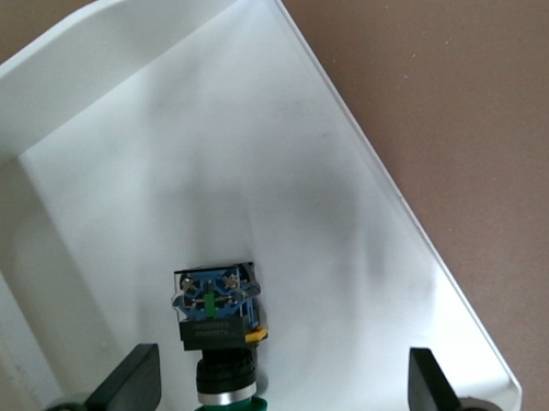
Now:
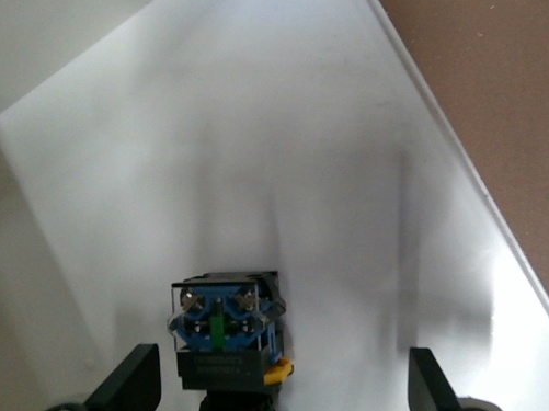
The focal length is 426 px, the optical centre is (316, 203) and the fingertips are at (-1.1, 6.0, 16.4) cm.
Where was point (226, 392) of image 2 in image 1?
[217, 350]
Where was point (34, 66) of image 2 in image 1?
[57, 113]
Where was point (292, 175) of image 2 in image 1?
[261, 189]
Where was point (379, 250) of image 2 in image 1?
[328, 243]
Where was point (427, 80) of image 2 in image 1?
[358, 116]
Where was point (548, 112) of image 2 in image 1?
[460, 135]
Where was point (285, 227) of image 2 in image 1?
[257, 228]
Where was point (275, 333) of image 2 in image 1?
[252, 308]
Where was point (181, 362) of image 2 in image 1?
[182, 329]
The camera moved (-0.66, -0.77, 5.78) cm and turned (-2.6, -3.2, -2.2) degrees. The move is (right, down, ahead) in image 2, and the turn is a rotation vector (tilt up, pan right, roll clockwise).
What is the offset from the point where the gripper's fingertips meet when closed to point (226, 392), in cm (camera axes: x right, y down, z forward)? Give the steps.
Match in image 1: (217, 350)
Lens distortion: small
Corrected for the turn = (217, 350) rotated by (2.6, 3.2, 2.2) degrees = (238, 324)
Disparity in y = 324 − 392 = -68 px
Pixels from centre = 324 − 203 = 121 px
Depth = (focal length × move down − pixels from centre × move ahead) / disparity = (426 × (-0.77) − 121 × 5.78) / (-68) = (-328.02 − 699.38) / (-68) = -1027.4 / (-68) = 15.1 cm
Right of the camera = (x − centre x) × depth / focal length = (226 − 316) × 15.1 / 426 = -3.2 cm
Down from the camera = (y − centre y) × depth / focal length = (392 − 203) × 15.1 / 426 = 6.7 cm
Offset = (right, down, depth) − fingertips = (-3.2, 6.7, 15.1) − (-1.1, 6.0, 16.4) = (-2.1, 0.7, -1.3) cm
Between the fingers? maybe
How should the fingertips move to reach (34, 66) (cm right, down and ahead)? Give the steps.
Match in image 1: (57, 113)
Lens distortion: small
Corrected for the turn = (57, 113) rotated by (2.6, 3.2, 2.2) degrees = (90, 86)
Disparity in x = 90 − 34 = 56 px
Pixels from centre = 90 − 316 = -226 px
Depth = (focal length × move right − pixels from centre × move ahead) / disparity = (426 × (-0.66) − (-226) × 5.78) / 56 = (-281.16 − (-1306.28)) / 56 = 1025.12 / 56 = 18.3 cm
Right of the camera = (x − centre x) × depth / focal length = (34 − 316) × 18.3 / 426 = -12.1 cm
Down from the camera = (y − centre y) × depth / focal length = (66 − 203) × 18.3 / 426 = -5.9 cm
Offset = (right, down, depth) − fingertips = (-12.1, -5.9, 18.3) − (-1.1, 6.0, 16.4) = (-11.0, -11.9, 1.9) cm
Between the fingers? no
